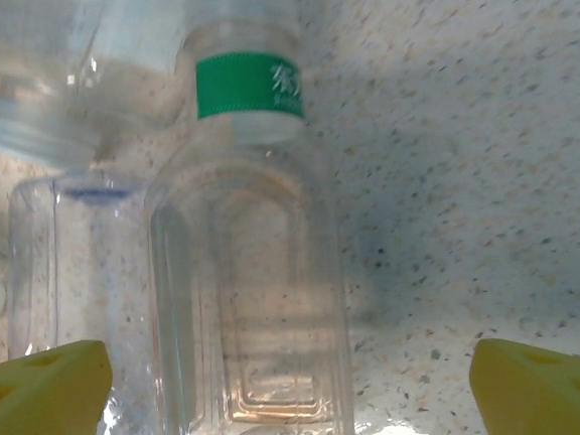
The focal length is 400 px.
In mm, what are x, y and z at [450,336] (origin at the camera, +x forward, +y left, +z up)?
(150, -61, -45)

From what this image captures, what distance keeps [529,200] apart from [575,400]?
0.103 meters

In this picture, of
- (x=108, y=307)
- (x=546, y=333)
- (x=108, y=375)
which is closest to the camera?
(x=108, y=375)

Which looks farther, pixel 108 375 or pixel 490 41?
pixel 490 41

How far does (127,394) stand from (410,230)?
13.7 cm

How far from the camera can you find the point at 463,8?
156 millimetres

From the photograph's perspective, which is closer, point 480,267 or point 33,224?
point 480,267

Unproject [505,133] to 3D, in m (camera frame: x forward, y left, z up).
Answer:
(0.151, -0.083, 0.032)

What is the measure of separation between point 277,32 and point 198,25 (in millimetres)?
25

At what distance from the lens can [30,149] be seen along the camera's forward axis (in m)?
0.137

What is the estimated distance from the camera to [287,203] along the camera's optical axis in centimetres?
16.2

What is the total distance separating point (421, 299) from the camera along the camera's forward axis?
152 mm

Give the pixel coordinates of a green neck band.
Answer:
(248, 85)

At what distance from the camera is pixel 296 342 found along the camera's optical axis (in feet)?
0.518

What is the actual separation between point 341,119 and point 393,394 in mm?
110

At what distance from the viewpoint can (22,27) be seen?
0.129m

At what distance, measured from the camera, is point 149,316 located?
16.8 cm

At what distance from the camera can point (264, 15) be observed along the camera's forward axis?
0.407 feet
